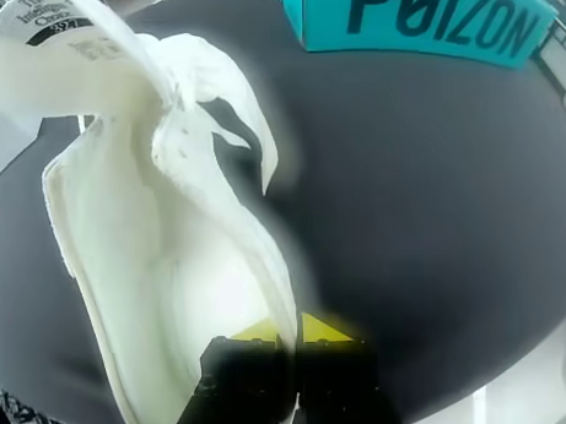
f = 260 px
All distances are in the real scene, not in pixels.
How far is pixel <340, 134> located from pixel <219, 4>?
Answer:
33.6 cm
How far is pixel <313, 260> located from pixel <84, 318>?
Answer:
22.6 cm
How far is pixel <147, 232> located from pixel <220, 27>?
Answer:
30.2 cm
Are the camera and pixel <340, 134> separated by more than 40 cm? Answer yes or no.
Answer:
No
What is the distance between the camera and pixel <307, 130>?
Answer:
22.4 cm
Camera-to-pixel <84, 318> range?
Answer:
18.0 cm
